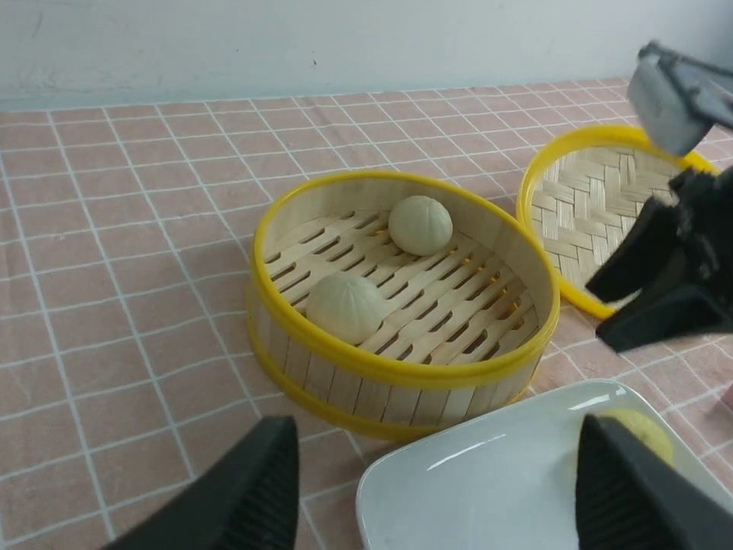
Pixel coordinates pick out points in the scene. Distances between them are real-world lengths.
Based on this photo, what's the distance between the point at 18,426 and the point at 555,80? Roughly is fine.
30in
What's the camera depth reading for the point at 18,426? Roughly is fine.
16in
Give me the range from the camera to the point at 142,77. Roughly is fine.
27in
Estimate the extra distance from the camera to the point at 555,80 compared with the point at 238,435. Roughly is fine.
20in
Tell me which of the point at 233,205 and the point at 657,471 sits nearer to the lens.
the point at 657,471
